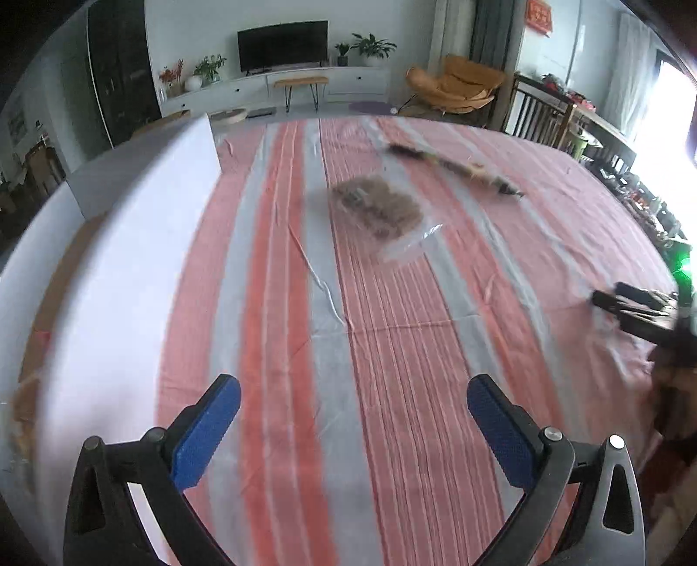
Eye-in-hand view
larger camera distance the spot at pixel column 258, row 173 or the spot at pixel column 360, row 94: spot at pixel column 360, row 94
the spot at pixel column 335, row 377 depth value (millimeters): 180
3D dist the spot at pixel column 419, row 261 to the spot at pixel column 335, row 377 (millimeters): 133
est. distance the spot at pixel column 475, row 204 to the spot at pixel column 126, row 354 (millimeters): 397
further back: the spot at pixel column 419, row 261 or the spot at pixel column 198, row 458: spot at pixel column 419, row 261
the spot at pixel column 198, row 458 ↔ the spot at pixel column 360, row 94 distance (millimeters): 2927
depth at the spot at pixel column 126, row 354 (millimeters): 135
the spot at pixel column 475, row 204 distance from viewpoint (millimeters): 311
